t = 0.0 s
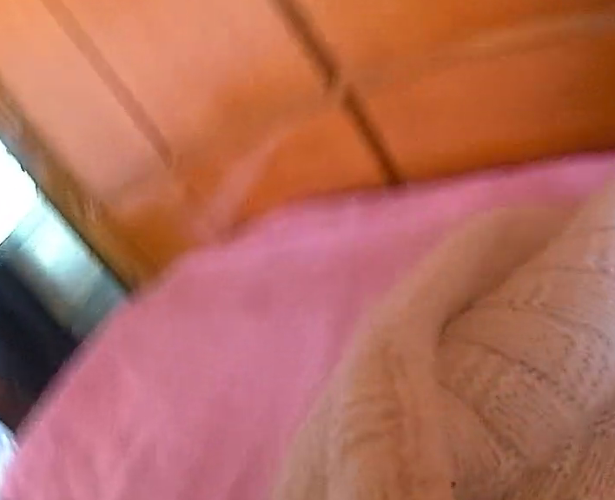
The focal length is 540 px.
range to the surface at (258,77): 0.595 m
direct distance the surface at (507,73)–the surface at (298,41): 0.221 m
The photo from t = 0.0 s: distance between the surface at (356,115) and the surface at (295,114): 0.082 m
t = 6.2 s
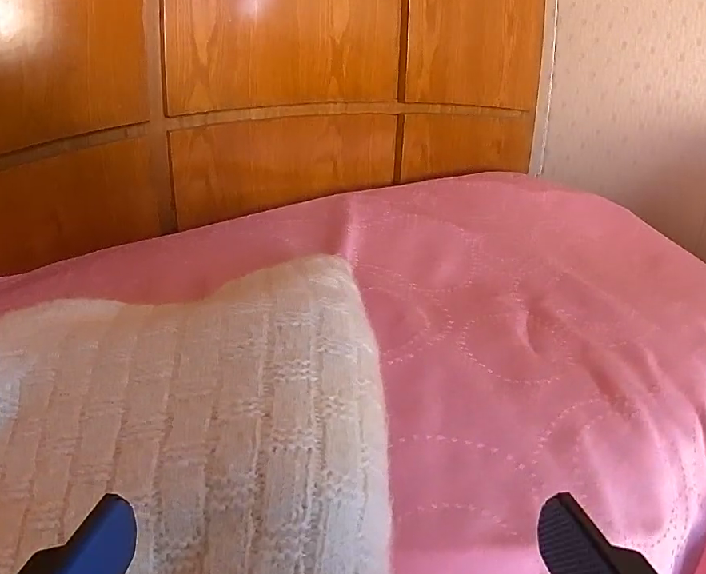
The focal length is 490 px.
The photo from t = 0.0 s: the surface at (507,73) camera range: 0.410 m
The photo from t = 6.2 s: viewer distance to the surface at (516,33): 0.830 m
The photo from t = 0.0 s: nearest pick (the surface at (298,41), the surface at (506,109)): the surface at (506,109)
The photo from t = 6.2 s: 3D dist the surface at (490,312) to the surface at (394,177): 0.413 m
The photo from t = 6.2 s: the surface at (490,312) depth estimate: 0.467 m
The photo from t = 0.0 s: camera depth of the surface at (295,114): 0.601 m
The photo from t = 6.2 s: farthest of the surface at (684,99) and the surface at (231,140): the surface at (684,99)
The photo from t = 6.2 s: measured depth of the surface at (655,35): 0.786 m
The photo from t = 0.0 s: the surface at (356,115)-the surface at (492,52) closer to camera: the surface at (492,52)
